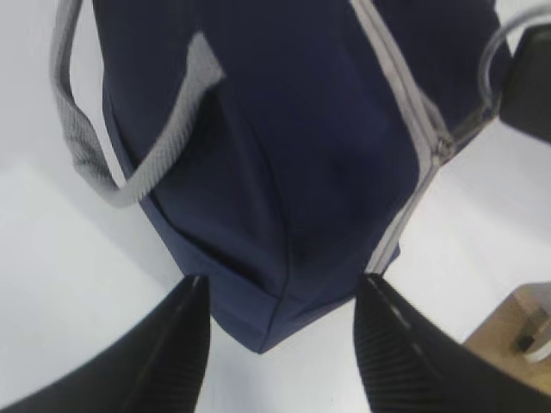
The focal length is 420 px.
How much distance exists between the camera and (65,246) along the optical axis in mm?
327

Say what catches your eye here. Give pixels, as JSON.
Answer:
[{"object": "bag", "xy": [86, 145]}]

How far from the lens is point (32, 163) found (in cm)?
33.7

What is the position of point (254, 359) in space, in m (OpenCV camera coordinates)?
(-0.017, 0.134, 0.341)

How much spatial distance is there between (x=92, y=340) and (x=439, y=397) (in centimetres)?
30.7

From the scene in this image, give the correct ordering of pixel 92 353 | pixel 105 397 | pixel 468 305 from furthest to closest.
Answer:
pixel 468 305 > pixel 92 353 > pixel 105 397

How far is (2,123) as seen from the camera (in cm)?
33.8

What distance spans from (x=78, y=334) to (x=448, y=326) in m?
0.32

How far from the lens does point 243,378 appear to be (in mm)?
335

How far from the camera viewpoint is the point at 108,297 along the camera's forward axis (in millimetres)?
325

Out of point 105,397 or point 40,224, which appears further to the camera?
point 40,224

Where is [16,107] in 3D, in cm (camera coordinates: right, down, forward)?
(-20.9, -6.9, 34.4)

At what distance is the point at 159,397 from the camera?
0.07 meters

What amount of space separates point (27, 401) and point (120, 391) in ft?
0.04

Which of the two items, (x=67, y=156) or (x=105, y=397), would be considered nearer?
(x=105, y=397)

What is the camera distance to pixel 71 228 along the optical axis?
13.05 inches

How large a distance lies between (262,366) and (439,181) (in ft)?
0.82

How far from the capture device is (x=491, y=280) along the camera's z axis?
0.42 meters
